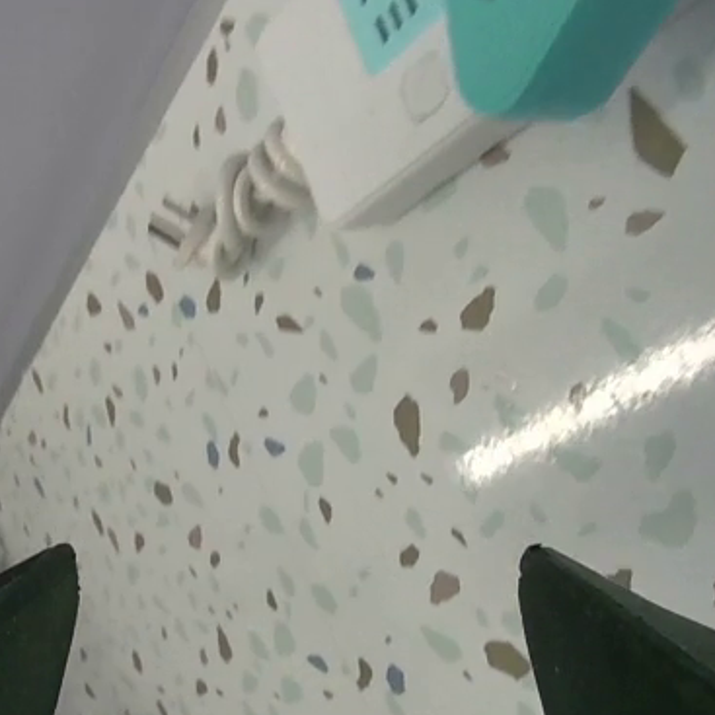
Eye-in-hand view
Euclidean distance, fingertips → the teal plug at (536, 55)? No need to be exact.
About 121 mm straight-line.
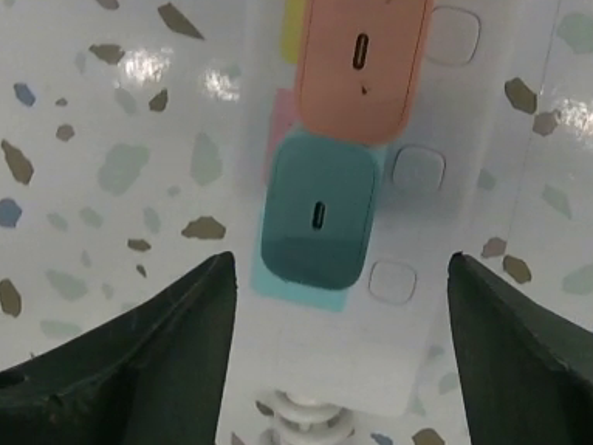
Euclidean distance, fingertips → the teal plug at (322, 194)? No need to be exact.
About 19 mm straight-line.
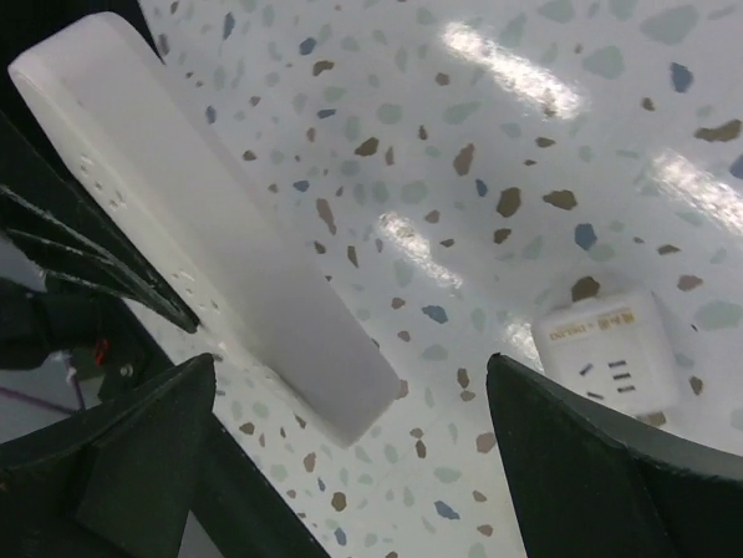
Euclidean distance, fingertips → the white power strip at (122, 125)? No need to be exact.
About 90 mm straight-line.
